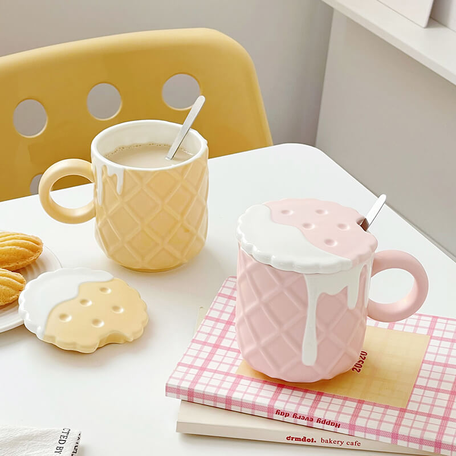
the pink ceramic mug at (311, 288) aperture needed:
119 mm
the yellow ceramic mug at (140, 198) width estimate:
127 mm
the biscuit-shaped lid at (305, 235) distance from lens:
679 mm
